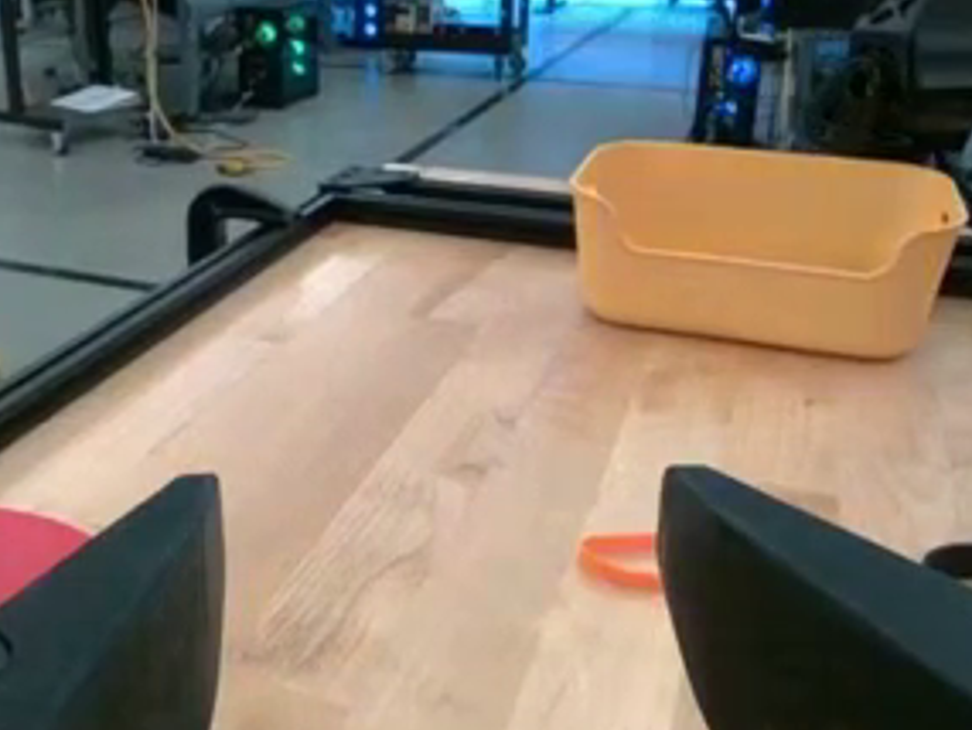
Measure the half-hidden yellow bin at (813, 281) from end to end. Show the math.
True span ≈ 18.3 cm
Opposite edges: (579, 229), (942, 267)
Apparent span = sqrt((942 - 579)^2 + (267 - 229)^2) = 365 px
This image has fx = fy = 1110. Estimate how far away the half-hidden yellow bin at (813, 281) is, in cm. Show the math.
Depth = focal length * true span / apparent span = 1110 * 18.3 / 365 = 55.7 cm
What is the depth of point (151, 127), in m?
4.809
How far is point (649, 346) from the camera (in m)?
0.605
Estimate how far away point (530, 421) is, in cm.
52.2
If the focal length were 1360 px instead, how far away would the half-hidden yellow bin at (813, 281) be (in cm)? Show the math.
Depth = focal length * true span / apparent span = 1360 * 18.3 / 365 = 68.2 cm
